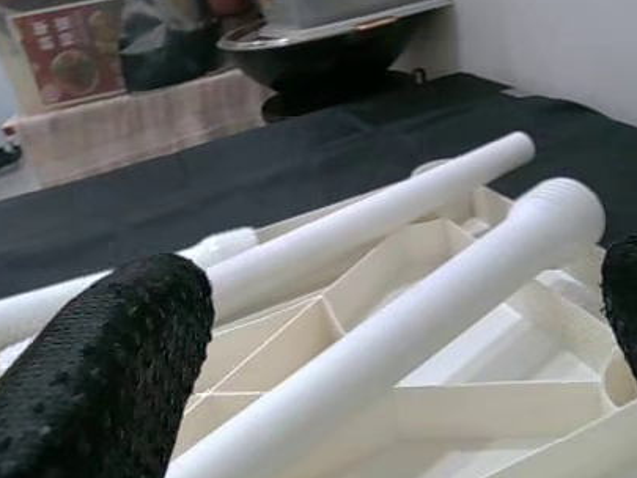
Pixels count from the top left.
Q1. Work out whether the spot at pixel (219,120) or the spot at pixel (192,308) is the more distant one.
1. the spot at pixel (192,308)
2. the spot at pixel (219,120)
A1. 2

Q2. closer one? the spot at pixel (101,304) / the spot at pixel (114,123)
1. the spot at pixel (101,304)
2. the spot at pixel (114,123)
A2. 1

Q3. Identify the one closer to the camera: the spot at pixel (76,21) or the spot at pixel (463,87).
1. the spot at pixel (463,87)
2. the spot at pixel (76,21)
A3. 1

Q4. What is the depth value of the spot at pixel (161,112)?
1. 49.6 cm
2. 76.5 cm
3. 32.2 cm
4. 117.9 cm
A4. 4

